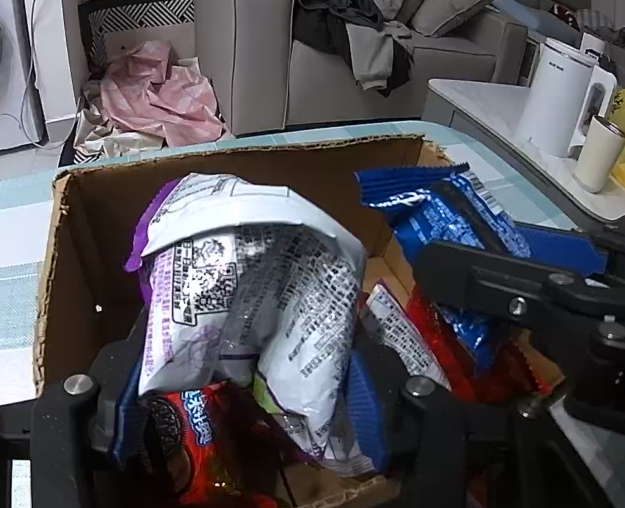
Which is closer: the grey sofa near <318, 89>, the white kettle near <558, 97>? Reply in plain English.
The white kettle.

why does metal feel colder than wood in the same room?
metal carries heat away from your hand faster than wood does.

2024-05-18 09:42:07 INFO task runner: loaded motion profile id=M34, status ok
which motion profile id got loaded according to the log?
the loaded motion profile id was M34.

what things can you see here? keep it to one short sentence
there's a cardboard box with snack packs, black gripper arms, a checked tablecloth, a sofa, a kettle and some clothes.

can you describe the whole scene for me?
black robot grippers with blue pads are working over an open cardboard box of snack packs on a checked tablecloth. one holds a white and purple pack and another is at a blue pack. behind the table there's a grey sofa with clothes on it, a pile of pink fabric and a side table with a white kettle.

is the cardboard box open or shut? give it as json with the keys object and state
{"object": "cardboard box", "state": "open"}

